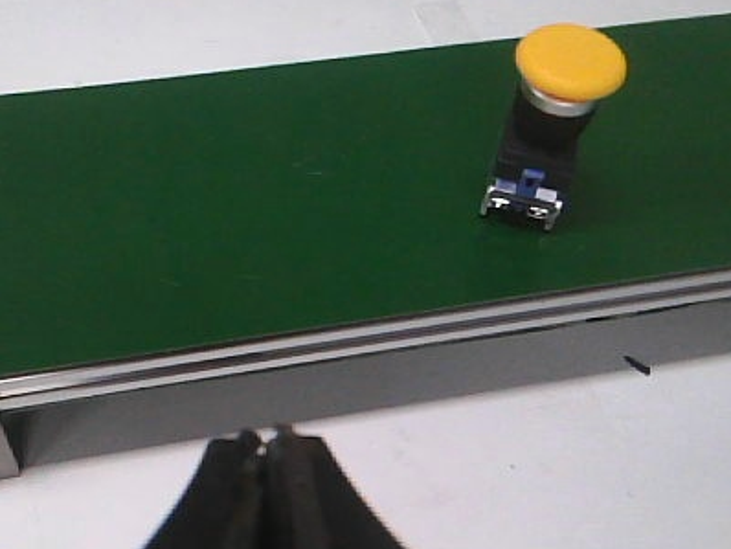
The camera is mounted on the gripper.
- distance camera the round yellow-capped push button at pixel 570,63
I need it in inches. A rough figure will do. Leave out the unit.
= 13
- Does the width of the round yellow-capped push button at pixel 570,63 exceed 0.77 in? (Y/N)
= Y
